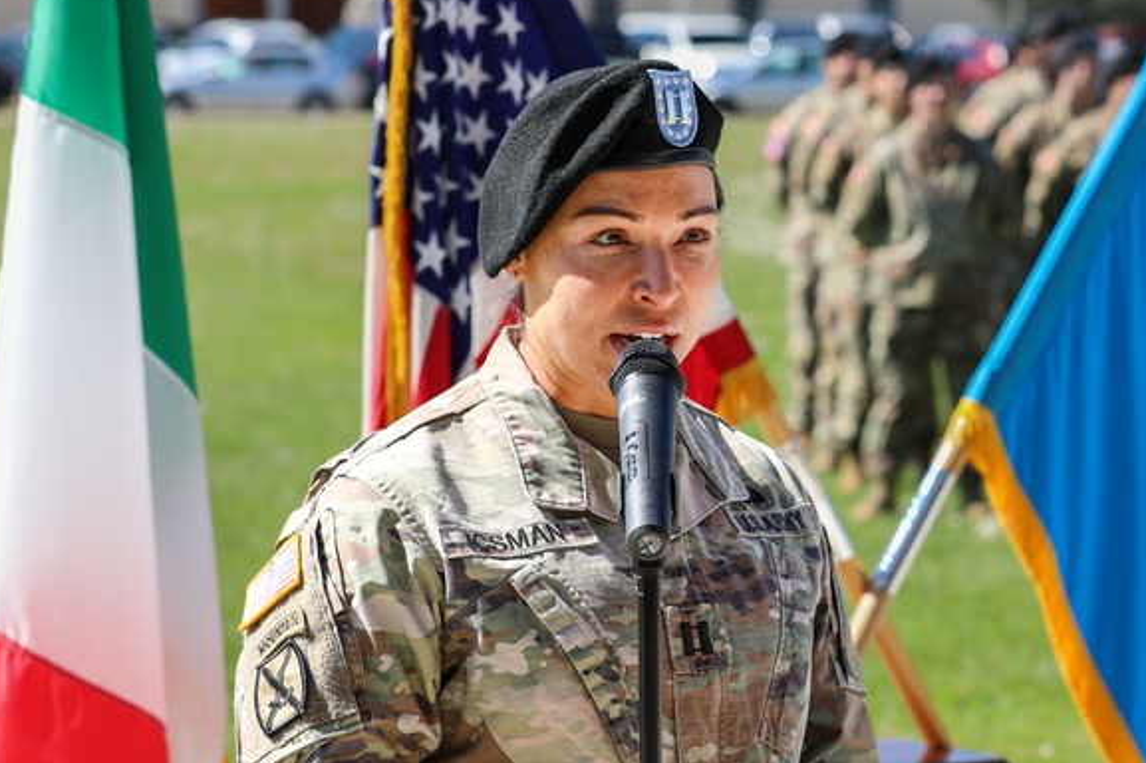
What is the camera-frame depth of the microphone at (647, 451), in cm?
232.0
